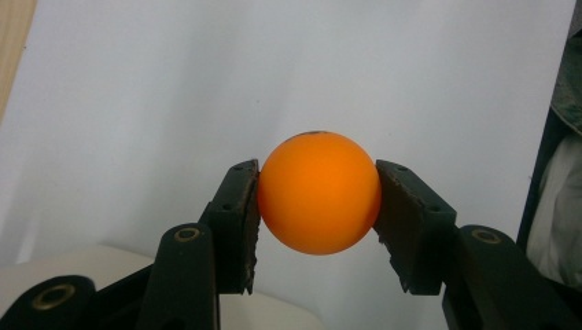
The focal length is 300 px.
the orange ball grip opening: 1.4 inches
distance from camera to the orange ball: 3.0 inches
